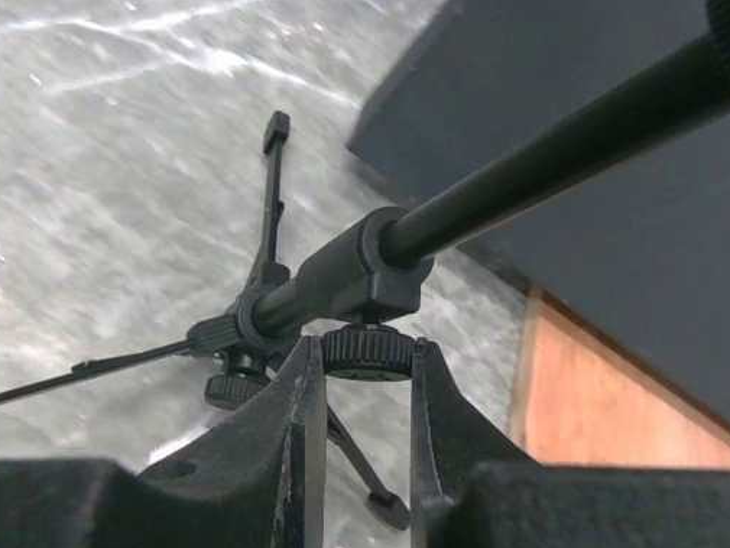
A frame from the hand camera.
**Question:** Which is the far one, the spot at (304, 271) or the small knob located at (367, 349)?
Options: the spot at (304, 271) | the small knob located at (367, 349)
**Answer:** the spot at (304, 271)

